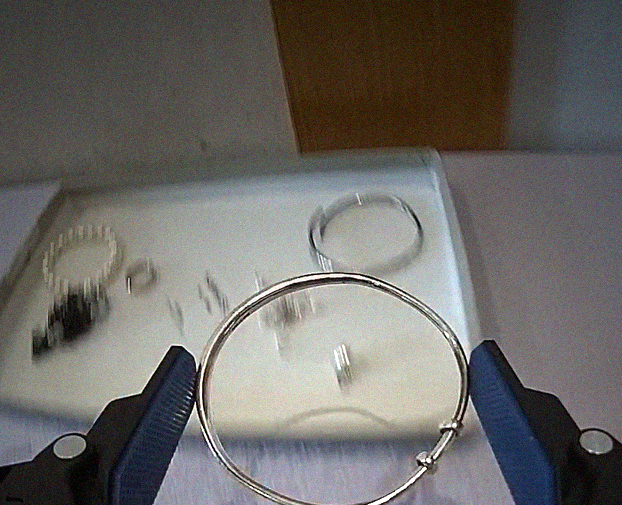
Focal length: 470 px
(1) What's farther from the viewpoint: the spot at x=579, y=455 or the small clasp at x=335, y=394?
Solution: small clasp at x=335, y=394
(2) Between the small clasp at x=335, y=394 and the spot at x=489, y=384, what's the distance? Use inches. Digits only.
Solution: 4.9
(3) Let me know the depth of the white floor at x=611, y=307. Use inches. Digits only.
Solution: 8.7
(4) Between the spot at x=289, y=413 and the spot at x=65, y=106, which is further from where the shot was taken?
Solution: spot at x=65, y=106
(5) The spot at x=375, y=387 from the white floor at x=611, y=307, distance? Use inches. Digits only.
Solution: 5.6
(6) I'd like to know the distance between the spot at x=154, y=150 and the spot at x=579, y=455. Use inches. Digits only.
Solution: 15.5
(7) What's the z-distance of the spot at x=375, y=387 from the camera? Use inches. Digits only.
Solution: 8.5
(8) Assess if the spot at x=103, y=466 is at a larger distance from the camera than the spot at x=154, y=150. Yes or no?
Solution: no
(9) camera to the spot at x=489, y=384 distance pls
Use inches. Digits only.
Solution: 4.0
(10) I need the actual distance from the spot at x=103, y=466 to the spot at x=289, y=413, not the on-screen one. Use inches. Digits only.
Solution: 5.8
